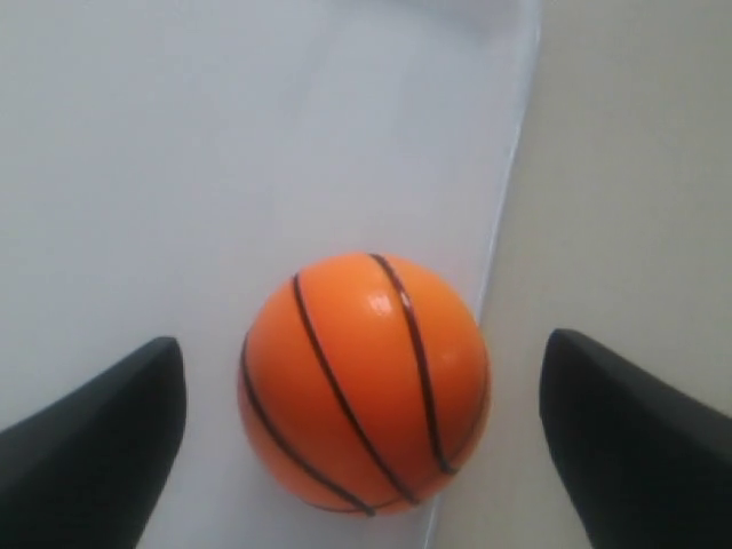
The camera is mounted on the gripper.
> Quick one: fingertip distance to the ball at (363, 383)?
16 mm
